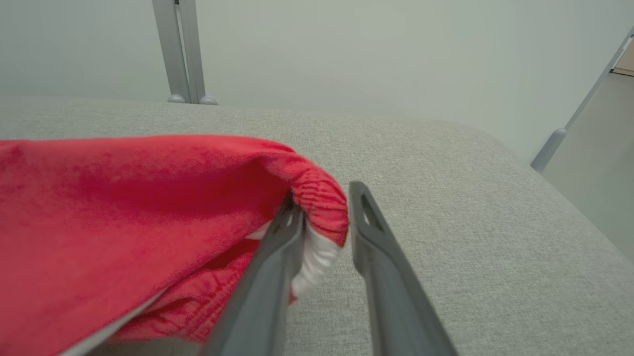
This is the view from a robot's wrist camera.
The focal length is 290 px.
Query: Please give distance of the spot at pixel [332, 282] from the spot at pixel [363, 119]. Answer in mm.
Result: about 257 millimetres
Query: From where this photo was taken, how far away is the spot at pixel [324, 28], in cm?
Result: about 57.1 centimetres
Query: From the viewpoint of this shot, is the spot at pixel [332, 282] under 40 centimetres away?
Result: yes
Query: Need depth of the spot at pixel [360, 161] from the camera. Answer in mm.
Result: about 297 millimetres
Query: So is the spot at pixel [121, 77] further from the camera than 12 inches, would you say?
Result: yes
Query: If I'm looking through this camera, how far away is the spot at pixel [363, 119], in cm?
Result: about 39.4 centimetres
